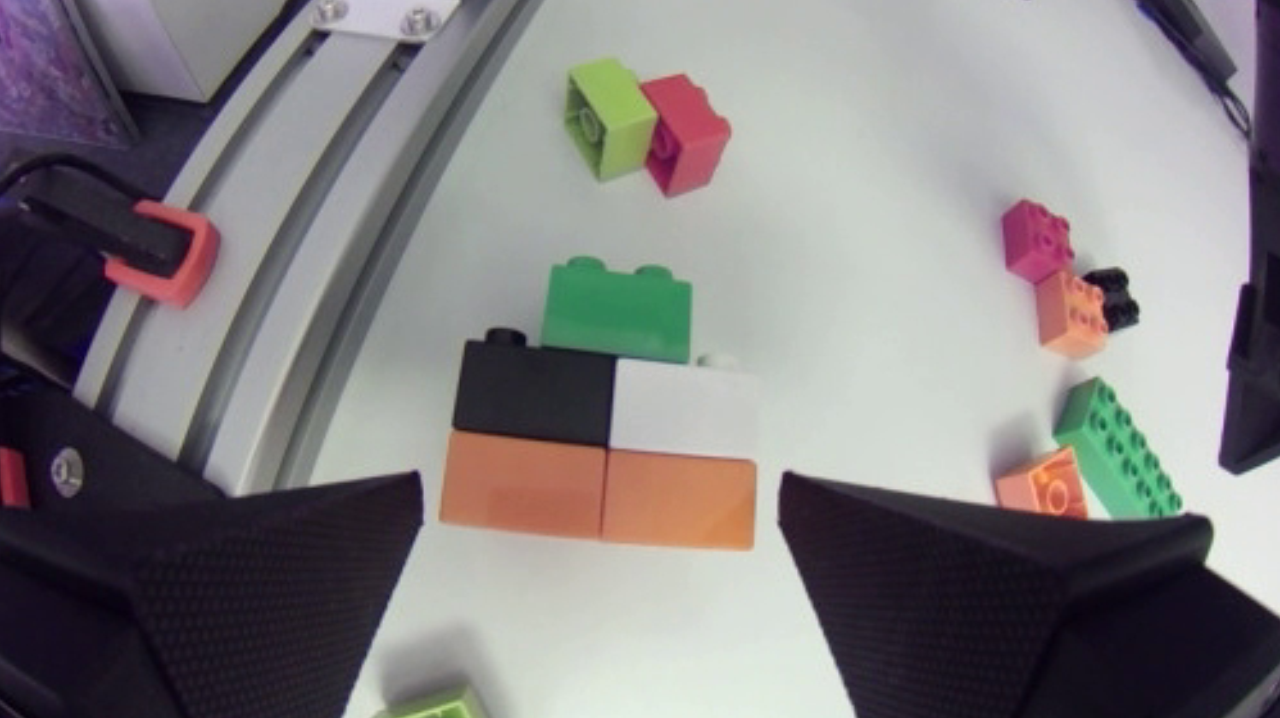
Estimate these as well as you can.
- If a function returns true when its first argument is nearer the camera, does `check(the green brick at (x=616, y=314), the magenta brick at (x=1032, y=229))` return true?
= yes
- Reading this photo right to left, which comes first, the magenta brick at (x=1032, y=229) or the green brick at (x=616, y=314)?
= the magenta brick
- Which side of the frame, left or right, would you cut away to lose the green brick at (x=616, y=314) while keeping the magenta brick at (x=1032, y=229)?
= left
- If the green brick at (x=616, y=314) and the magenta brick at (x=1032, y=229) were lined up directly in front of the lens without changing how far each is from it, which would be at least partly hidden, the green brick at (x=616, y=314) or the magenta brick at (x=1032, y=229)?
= the magenta brick
